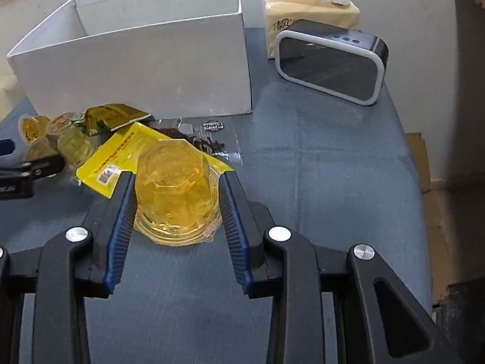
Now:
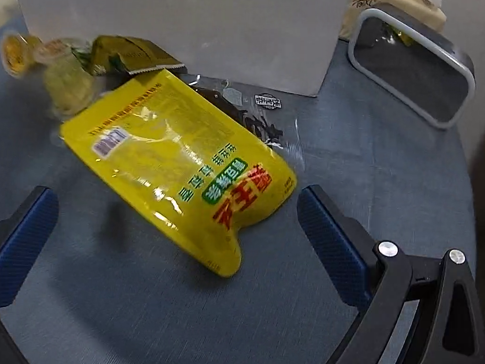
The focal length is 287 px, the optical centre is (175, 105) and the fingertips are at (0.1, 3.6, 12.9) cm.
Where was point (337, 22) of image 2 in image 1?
[244, 58]
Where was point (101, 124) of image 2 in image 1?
[100, 165]
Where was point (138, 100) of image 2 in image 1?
[121, 146]
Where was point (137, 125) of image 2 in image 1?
[122, 161]
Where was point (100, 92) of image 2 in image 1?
[97, 146]
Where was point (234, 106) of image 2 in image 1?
[186, 135]
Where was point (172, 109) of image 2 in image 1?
[142, 147]
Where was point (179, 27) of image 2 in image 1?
[139, 90]
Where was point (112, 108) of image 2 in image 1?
[105, 155]
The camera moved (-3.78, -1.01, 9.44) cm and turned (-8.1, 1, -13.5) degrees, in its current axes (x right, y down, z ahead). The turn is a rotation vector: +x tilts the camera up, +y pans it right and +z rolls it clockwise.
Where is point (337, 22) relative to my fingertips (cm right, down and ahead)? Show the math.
Same point in image 1: (244, 58)
Lens distortion: too large to triangulate
Estimated depth ≈ 17.0 cm
Right of the camera ≈ 11.2 cm
Down from the camera ≈ -5.8 cm
Offset = (right, down, depth) - fingertips = (11.2, -5.8, 17.0) - (0.1, 3.6, 12.9) = (11.1, -9.4, 4.1) cm
Between the fingers? no
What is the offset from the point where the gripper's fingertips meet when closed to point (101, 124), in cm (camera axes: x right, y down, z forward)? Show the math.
Same point in image 1: (100, 165)
Lens distortion: too large to triangulate
Estimated depth ≈ 16.7 cm
Right of the camera ≈ -4.5 cm
Down from the camera ≈ 1.1 cm
Offset = (right, down, depth) - fingertips = (-4.5, 1.1, 16.7) - (0.1, 3.6, 12.9) = (-4.6, -2.5, 3.8) cm
Between the fingers? no
